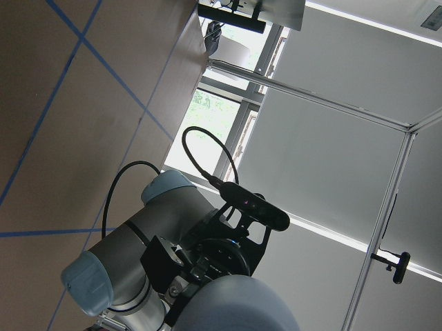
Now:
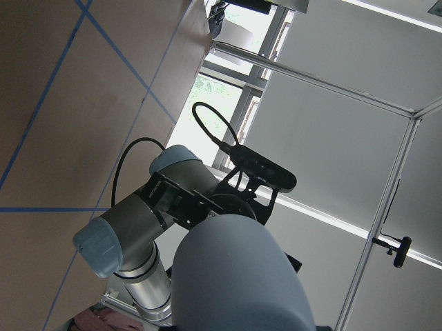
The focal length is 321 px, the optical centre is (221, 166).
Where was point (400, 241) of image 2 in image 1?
[399, 256]
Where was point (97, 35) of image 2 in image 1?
[94, 60]
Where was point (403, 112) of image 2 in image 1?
[399, 127]
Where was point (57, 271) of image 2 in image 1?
[53, 293]
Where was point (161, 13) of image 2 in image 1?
[158, 35]
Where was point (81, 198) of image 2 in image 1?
[78, 219]
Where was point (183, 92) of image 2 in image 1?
[180, 110]
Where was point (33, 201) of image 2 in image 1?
[29, 225]
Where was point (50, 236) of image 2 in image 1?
[45, 259]
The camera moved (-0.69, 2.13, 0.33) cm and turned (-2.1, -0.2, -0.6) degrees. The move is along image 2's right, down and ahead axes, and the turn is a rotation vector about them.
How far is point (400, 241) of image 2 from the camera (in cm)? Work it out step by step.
In image 1: (399, 256)
Lens distortion: small
Without the rotation = (399, 256) rotated by (2.1, 0.2, 0.6) degrees = (398, 245)
Disparity in y = 245 - 241 = 4 px, too small to triangulate
Depth: about 119.1 cm
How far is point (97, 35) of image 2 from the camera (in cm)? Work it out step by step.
In image 1: (94, 60)
Lens distortion: small
Without the rotation = (94, 60) rotated by (2.1, 0.2, 0.6) degrees = (95, 46)
Disparity in y = 46 - 35 = 11 px
Pixels from centre = 46 - 166 = -120 px
Depth = (focal length * move down - pixels from centre * move ahead) / disparity = (321 * 2.13 - (-120) * 0.33) / 11 = (683.73 - (-39.6)) / 11 = 723.33 / 11 = 65.8 cm
